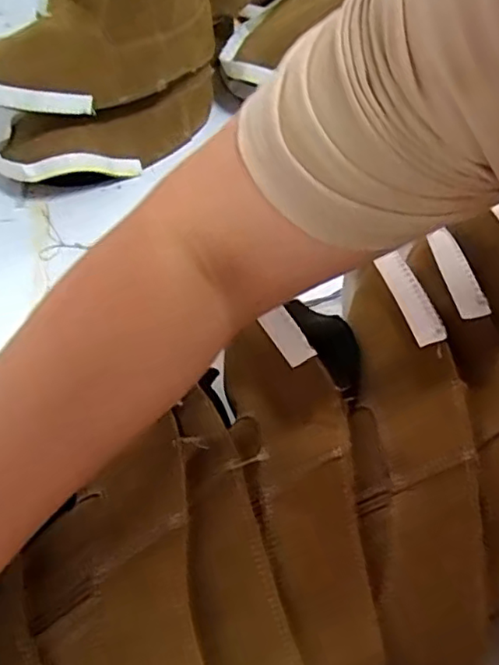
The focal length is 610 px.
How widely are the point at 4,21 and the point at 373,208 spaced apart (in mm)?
810

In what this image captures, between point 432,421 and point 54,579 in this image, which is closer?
point 54,579

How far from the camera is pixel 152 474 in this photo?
33.6 cm

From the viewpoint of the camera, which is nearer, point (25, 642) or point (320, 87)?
point (320, 87)

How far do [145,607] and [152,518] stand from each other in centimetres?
4.2

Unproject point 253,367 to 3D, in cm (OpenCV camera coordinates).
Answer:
(0.3, 2.2, 39.5)

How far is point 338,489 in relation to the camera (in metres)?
0.323

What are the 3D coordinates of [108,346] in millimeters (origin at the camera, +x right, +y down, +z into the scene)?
(-64, 6, 279)

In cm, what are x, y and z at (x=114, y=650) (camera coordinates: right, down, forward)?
(-6.3, 14.8, 29.4)

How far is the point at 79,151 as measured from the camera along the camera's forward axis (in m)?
0.609

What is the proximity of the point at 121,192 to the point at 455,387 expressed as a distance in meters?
0.428

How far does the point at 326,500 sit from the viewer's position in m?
0.321

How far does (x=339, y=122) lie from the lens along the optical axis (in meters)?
0.228

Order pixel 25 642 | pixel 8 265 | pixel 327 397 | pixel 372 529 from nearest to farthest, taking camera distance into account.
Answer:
pixel 25 642 → pixel 372 529 → pixel 327 397 → pixel 8 265

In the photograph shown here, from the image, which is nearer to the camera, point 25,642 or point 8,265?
point 25,642

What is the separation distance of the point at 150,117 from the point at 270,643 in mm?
529

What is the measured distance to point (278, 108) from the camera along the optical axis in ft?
0.816

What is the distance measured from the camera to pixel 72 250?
23.49 inches

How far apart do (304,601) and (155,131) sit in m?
0.515

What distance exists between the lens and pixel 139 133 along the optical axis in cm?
65.0

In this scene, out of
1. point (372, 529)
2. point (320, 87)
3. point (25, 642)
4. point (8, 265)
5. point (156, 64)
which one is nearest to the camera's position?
point (320, 87)

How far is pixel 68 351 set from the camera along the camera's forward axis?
0.918ft

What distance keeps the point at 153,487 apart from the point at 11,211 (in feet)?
1.345
